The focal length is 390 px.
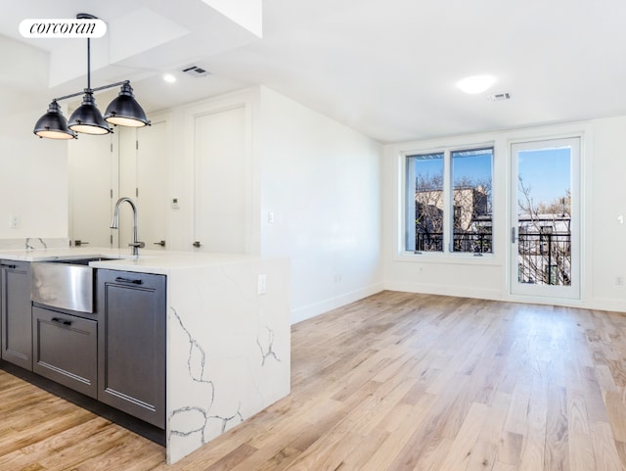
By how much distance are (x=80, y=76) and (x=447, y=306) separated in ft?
16.2

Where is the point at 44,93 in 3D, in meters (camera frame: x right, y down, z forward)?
(-2.37, -1.25, 3.41)

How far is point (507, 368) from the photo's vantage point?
9.86ft

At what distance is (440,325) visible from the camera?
433cm

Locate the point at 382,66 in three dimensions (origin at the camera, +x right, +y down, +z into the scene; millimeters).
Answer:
(637, -1541, 3527)

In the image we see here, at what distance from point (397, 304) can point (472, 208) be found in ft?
6.67

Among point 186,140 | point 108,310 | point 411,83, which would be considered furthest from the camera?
point 186,140

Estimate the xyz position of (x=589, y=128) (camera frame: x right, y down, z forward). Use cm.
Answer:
(373, -144, 522)

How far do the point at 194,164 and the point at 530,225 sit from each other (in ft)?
15.9

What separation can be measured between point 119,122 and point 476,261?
17.4 feet

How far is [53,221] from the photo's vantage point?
12.2 ft

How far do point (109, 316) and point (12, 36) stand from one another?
2.61 metres

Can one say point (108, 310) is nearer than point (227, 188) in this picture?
Yes

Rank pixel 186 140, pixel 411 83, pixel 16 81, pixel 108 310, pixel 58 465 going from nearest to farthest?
pixel 58 465 < pixel 108 310 < pixel 16 81 < pixel 411 83 < pixel 186 140

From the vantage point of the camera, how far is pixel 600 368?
2.99m

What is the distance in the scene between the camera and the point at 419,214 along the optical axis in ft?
22.0

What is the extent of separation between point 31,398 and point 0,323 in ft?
2.44

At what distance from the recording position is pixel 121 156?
5.33 metres

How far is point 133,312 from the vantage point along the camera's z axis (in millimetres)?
1948

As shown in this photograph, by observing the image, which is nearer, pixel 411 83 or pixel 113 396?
pixel 113 396

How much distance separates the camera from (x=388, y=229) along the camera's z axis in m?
6.77

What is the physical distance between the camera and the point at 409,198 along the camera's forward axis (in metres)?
6.80

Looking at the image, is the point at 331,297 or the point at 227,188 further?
the point at 331,297
